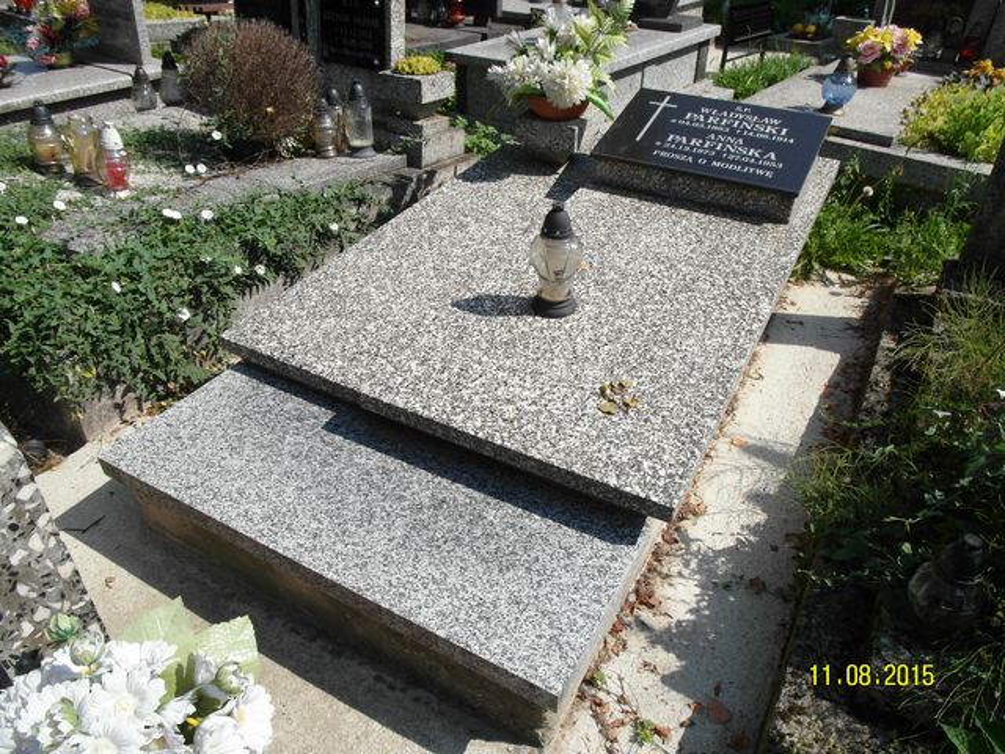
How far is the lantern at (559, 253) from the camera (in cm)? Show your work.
Opposite edges: (556, 202), (556, 318)
True size ≈ 28.0 cm
Size in the image = 318 − 202 = 116 px
Focal length ≈ 700 px
Distance from the camera = focal length × true size / size in the image = 700 × 28.0 / 116 = 169.0 cm
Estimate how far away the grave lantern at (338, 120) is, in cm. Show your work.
Opposite edges: (331, 86), (344, 152)
True size ≈ 26.7 cm
Size in the image = √((344 − 331)² + (152 − 86)²) = 67 px
Distance from the camera = focal length × true size / size in the image = 700 × 26.7 / 67 = 279.0 cm
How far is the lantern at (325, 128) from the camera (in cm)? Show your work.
Opposite edges: (322, 98), (325, 158)
True size ≈ 24.9 cm
Size in the image = √((325 − 322)² + (158 − 98)²) = 60 px
Distance from the camera = focal length × true size / size in the image = 700 × 24.9 / 60 = 290.5 cm
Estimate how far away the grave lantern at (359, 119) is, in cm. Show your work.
Opposite edges: (355, 81), (361, 157)
True size ≈ 31.3 cm
Size in the image = √((361 − 355)² + (157 − 81)²) = 76 px
Distance from the camera = focal length × true size / size in the image = 700 × 31.3 / 76 = 288.3 cm
